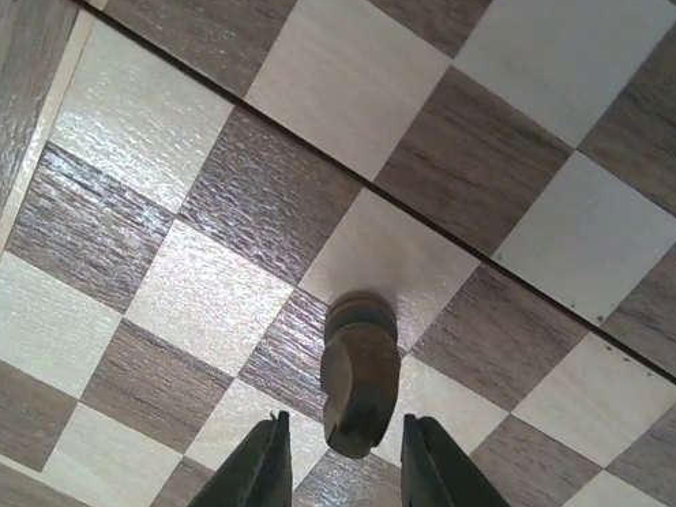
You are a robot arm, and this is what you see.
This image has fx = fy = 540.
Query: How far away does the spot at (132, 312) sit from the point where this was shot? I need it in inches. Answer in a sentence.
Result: Seen from the camera, the spot at (132, 312) lies at a depth of 4.9 inches.
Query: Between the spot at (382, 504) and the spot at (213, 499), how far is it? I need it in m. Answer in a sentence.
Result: The segment joining the spot at (213, 499) and the spot at (382, 504) has a length of 0.093 meters.
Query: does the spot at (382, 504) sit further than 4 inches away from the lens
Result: yes
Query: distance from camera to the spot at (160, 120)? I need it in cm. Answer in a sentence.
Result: The range from the camera to the spot at (160, 120) is 10.8 centimeters.
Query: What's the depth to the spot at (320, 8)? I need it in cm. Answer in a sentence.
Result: From the viewpoint of this photo, the spot at (320, 8) is 10.0 centimeters away.
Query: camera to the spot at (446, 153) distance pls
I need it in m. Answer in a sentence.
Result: From the lens, the spot at (446, 153) is about 0.108 meters away.
